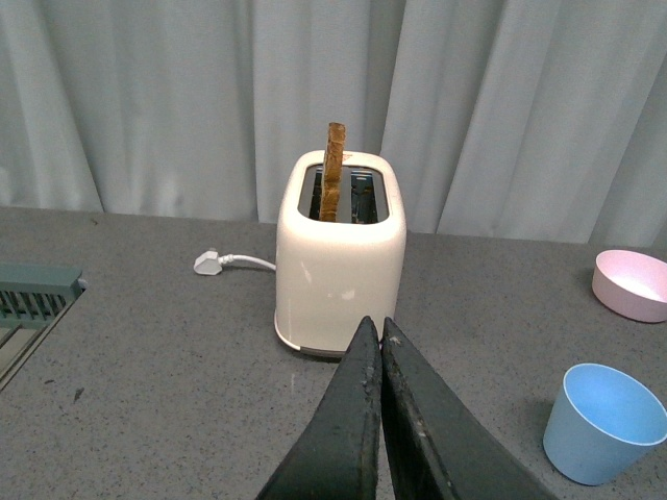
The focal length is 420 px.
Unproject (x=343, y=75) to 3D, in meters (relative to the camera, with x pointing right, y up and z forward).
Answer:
(0.014, 0.251, 0.576)

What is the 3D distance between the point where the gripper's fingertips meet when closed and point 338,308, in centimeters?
31.5

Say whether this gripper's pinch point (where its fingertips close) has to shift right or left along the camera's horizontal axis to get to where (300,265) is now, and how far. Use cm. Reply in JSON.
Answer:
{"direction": "left", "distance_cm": 4.1}

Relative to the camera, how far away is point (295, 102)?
1.963 ft

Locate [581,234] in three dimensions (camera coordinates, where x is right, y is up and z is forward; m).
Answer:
(0.423, 0.036, 0.704)

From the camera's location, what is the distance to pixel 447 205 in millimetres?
669

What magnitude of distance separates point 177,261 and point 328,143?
330 mm

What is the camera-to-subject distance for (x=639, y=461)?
383 millimetres

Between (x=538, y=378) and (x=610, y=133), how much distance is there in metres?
0.392

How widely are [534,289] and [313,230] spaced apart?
1.250ft

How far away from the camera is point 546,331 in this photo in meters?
0.521

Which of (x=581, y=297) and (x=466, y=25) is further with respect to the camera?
(x=581, y=297)

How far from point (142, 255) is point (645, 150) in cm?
77.6

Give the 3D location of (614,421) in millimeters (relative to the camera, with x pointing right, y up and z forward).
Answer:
(248, -146, 363)

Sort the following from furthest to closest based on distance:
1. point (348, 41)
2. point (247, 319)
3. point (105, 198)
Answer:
point (105, 198), point (348, 41), point (247, 319)

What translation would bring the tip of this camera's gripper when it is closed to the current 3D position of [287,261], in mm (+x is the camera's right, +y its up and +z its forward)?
(-55, 13, 301)

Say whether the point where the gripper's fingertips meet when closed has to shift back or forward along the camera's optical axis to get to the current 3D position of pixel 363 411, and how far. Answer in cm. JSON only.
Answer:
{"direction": "back", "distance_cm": 3.3}

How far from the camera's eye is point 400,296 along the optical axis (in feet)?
1.844

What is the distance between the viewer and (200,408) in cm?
40.0

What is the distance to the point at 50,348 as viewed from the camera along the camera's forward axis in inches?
17.86

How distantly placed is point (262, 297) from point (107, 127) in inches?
14.77

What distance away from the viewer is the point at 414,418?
0.226 ft

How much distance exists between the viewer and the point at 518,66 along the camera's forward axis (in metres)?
0.547

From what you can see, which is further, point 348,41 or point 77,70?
point 77,70

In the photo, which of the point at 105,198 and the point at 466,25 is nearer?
the point at 466,25

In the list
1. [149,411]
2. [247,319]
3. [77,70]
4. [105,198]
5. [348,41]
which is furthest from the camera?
[105,198]

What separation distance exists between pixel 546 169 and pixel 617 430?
0.408 meters
